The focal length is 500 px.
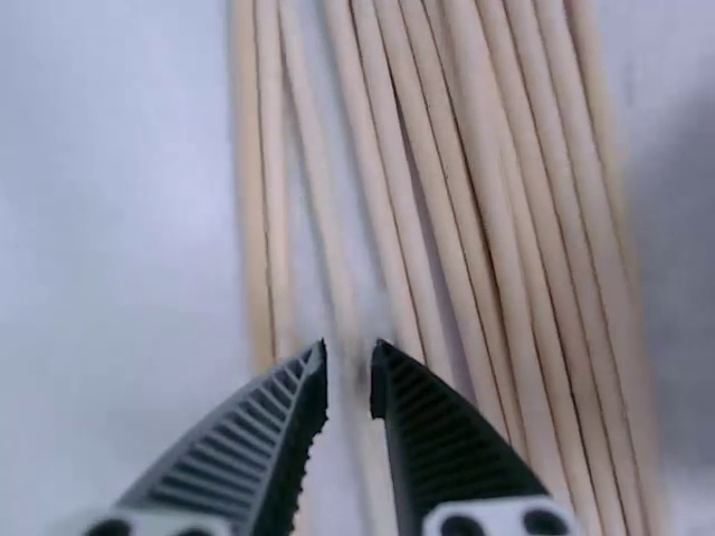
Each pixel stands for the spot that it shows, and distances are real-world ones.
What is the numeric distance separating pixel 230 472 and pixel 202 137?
0.277ft

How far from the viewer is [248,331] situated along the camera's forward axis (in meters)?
0.14

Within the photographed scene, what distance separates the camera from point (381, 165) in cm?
12.8

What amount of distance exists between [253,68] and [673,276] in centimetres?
11.7

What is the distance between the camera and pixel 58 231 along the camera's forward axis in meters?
0.14

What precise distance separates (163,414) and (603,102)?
141 mm

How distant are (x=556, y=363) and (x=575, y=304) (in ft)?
0.05

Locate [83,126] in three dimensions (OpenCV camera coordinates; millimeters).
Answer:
(-73, -38, 134)

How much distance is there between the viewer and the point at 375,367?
12.0cm

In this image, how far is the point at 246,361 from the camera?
0.14 metres

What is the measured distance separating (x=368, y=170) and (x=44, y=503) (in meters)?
0.13

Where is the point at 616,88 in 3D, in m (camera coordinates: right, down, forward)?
(0.061, -0.043, 0.121)

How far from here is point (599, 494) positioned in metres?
0.13

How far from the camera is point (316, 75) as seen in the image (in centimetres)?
12.7

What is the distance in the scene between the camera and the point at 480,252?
127mm

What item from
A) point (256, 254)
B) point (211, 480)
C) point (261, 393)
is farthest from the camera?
point (256, 254)

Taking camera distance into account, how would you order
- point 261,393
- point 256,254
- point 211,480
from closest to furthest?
point 211,480, point 261,393, point 256,254

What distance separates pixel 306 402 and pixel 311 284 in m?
0.04

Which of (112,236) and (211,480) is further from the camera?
(112,236)

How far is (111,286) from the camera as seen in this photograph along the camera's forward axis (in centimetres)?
13.9

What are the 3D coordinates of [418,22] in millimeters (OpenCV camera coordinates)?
(14, -60, 123)
